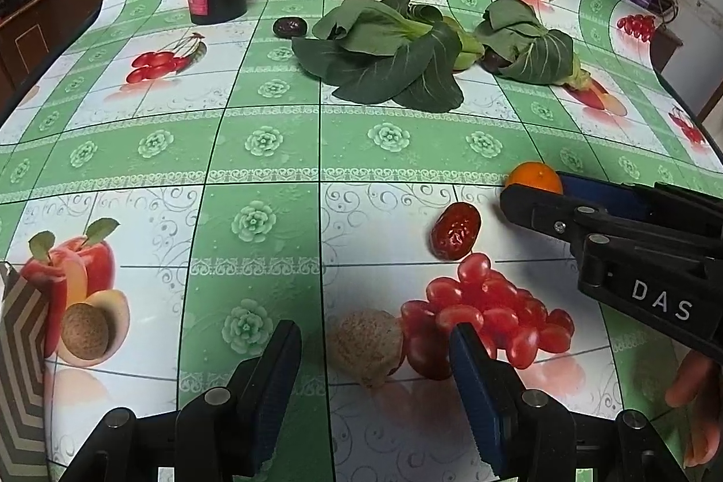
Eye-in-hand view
What would the red date at (x=456, y=230) measure tip to tip? In centimetres, please. Just the number.
2.8
gripper aperture needed for the red date at (x=456, y=230)? In centimetres, please. Just the number.
1.9
What is the true 3D distance from the small tan fruit at (x=86, y=333) to the red date at (x=456, y=230)? In centimetres, please. Just the number.
15.8
What's the camera depth reading for the small tan fruit at (x=86, y=333)? In centimetres, please. Just the number.
9.9
At what distance from the camera does the red date at (x=456, y=230) appear? In centimetres, please. Just the number.
14.5
